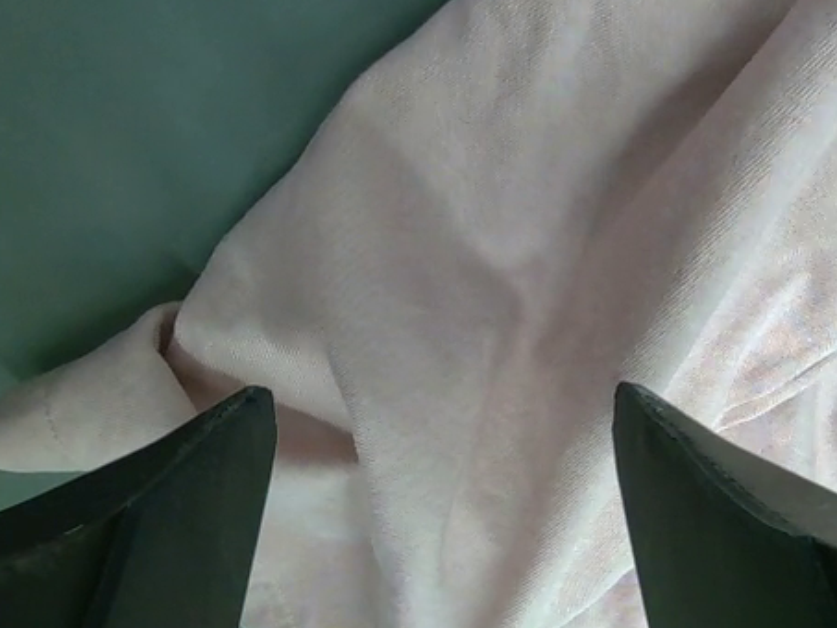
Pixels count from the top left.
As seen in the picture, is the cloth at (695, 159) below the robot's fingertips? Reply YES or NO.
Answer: NO
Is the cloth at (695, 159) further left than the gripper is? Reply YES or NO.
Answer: NO
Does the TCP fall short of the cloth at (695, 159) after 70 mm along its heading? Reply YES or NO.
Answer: NO
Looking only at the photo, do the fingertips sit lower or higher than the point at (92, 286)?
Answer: lower
